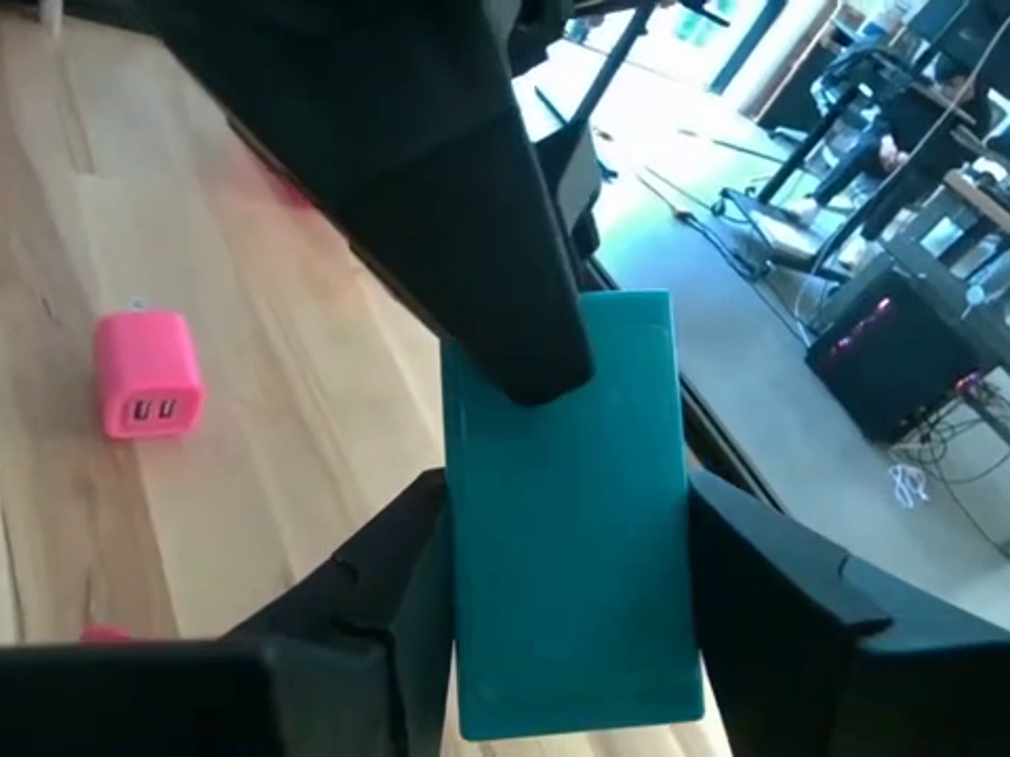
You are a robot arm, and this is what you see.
What depth direction, closer to the camera or farther from it, takes the pink charger block at [152, 392] to the teal block at [564, 469]? -> closer
Look at the pink charger block at [152, 392]: is the teal block at [564, 469] to its left or its right in the photo? -> right
